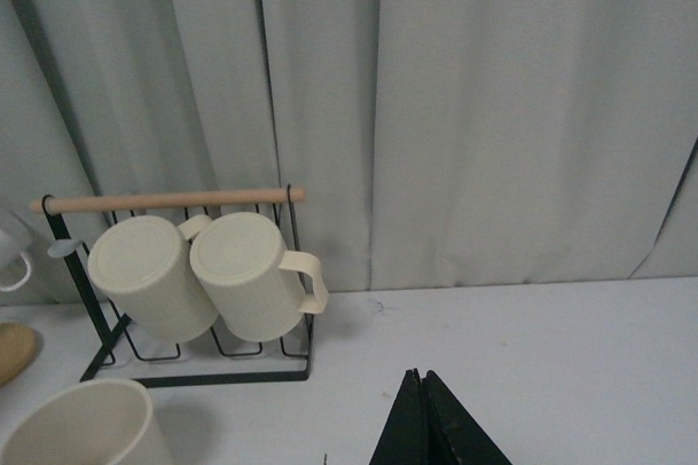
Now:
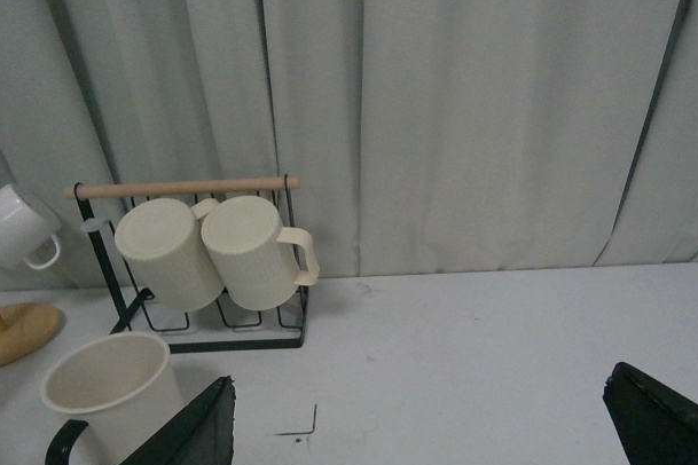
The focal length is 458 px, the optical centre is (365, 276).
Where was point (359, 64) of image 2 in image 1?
[374, 55]
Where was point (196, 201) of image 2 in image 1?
[186, 216]
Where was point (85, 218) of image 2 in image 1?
[56, 237]
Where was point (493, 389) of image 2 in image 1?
[529, 435]
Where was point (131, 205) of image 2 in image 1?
[112, 219]
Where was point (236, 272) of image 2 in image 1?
[232, 303]
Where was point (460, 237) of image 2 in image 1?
[484, 249]
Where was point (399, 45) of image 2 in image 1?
[422, 31]
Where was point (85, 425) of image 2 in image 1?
out of view
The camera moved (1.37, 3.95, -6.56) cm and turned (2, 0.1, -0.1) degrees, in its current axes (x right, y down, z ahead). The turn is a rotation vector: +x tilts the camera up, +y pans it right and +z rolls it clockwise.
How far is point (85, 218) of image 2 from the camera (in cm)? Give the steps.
Match in image 1: (56, 237)
Lens distortion: small
With the camera's turn undone = (56, 237) rotated by (-2, -0.1, 0.1) degrees = (56, 252)
Disparity in y = 252 − 218 = 34 px
Pixels from centre = 252 − 276 = -24 px
Depth = (focal length × move down − pixels from centre × move ahead) ÷ disparity = (458 × 3.95 − (-24) × (-6.56)) ÷ 34 = (1809.1 − 157.44) ÷ 34 = 1651.66 ÷ 34 = 48.6 cm
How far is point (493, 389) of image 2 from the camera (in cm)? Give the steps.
Match in image 1: (529, 435)
Lens distortion: small
With the camera's turn undone = (529, 435) rotated by (-2, -0.1, 0.1) degrees = (530, 453)
Disparity in y = 453 − 389 = 64 px
Pixels from centre = 453 − 276 = 177 px
Depth = (focal length × move down − pixels from centre × move ahead) ÷ disparity = (458 × 3.95 − 177 × (-6.56)) ÷ 64 = (1809.1 − (-1161.12)) ÷ 64 = 2970.22 ÷ 64 = 46.4 cm
